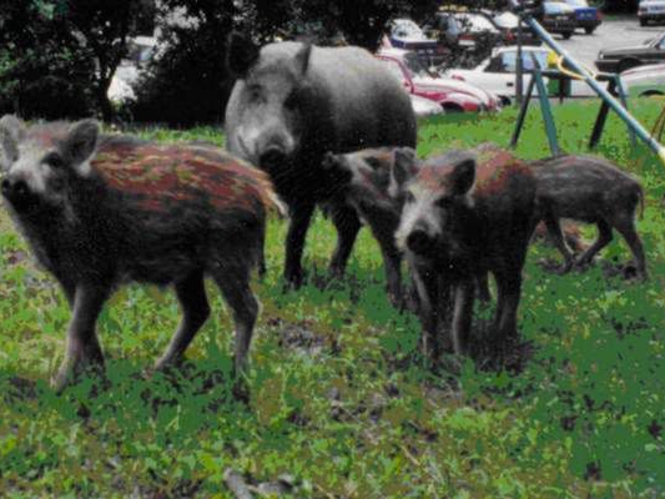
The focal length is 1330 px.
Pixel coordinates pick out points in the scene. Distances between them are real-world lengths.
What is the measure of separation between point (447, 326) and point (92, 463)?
2.84 meters

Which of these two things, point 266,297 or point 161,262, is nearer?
point 161,262

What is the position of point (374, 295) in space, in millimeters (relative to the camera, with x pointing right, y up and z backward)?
(277, -297, -8697)

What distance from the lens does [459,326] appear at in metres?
7.34

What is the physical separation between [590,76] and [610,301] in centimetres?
722

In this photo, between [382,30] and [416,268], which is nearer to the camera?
[416,268]

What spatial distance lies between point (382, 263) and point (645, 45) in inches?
1580

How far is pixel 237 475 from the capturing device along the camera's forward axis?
18.6 feet

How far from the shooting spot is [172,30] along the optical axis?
2481 centimetres

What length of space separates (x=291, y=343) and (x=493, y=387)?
3.90 ft

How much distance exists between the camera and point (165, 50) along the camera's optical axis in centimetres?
2525

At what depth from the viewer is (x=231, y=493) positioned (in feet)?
18.1

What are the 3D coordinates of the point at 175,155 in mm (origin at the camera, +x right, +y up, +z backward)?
(-753, 451, -6375)

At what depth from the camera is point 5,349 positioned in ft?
22.6

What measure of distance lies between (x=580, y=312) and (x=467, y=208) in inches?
80.2

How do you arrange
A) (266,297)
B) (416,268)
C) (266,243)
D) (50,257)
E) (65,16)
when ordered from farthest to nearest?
(65,16), (266,243), (266,297), (416,268), (50,257)

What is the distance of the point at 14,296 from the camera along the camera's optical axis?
8124mm

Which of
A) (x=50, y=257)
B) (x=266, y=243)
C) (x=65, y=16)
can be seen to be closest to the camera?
(x=50, y=257)

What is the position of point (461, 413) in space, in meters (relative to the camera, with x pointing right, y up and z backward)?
(0.64, -0.82, -6.65)

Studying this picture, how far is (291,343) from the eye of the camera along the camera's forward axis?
24.8 ft

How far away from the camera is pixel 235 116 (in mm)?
8638

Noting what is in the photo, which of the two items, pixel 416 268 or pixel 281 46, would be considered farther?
pixel 281 46

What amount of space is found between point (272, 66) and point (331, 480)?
11.9 ft
